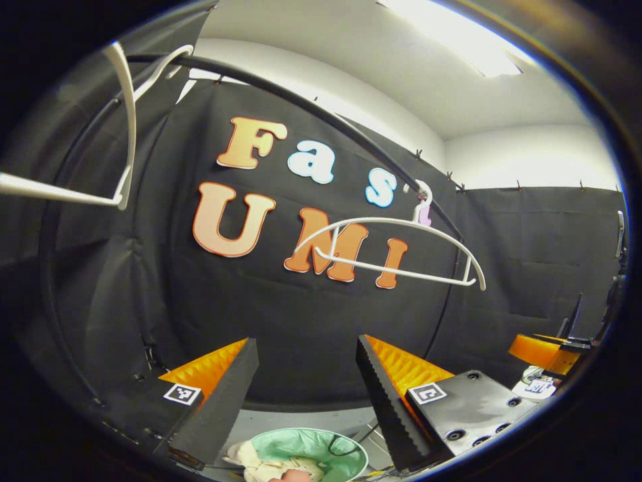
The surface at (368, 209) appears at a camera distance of 38.6 inches.
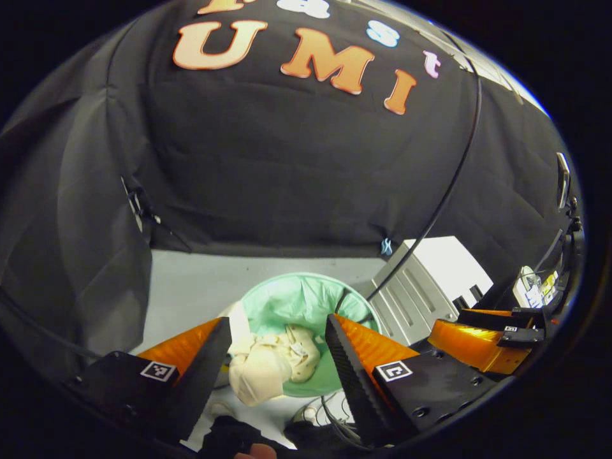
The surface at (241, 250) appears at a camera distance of 42.6 inches.
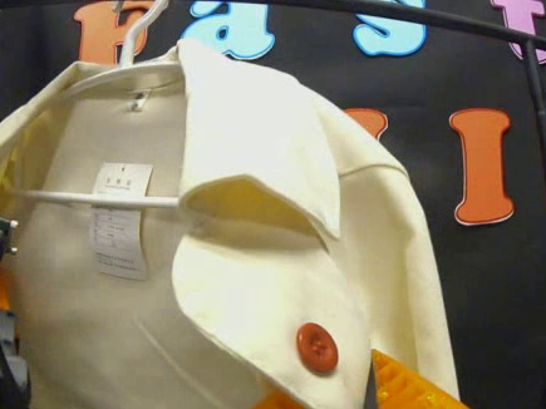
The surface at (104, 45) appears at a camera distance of 36.6 inches.
